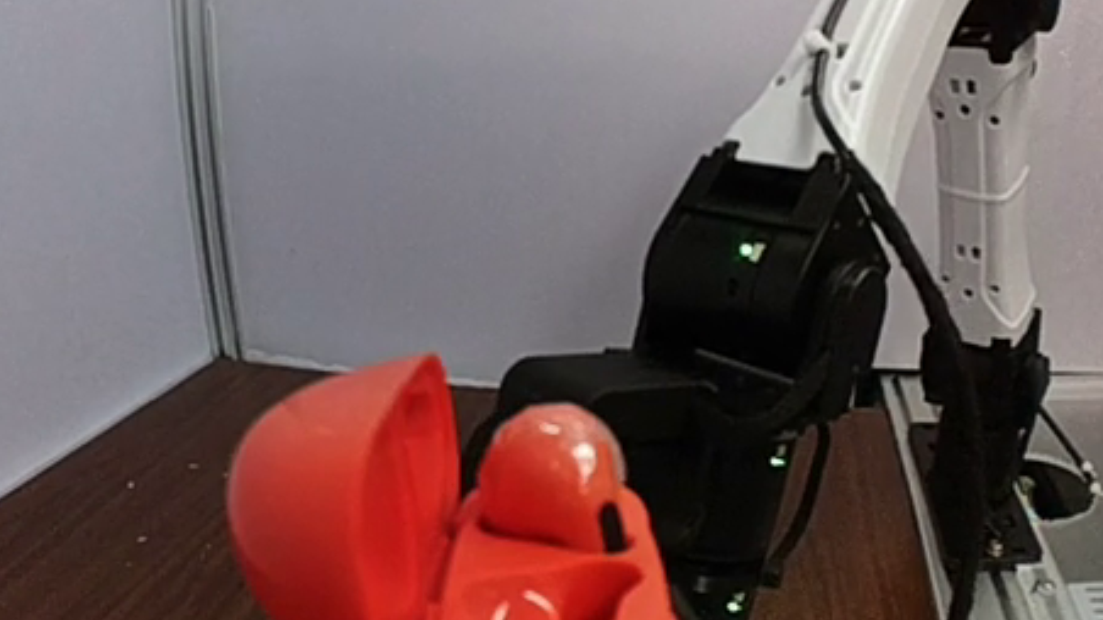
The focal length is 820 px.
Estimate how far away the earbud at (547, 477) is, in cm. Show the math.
Real span ≈ 1.4 cm
Edge pixels: (479, 477), (623, 477)
Span in the image = 623 − 479 = 144 px
Distance from the camera = focal length × real span ÷ span in the image = 820 × 1.4 ÷ 144 = 8.0 cm
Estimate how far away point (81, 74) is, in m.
0.717
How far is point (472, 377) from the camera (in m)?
0.866
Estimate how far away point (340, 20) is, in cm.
82.9
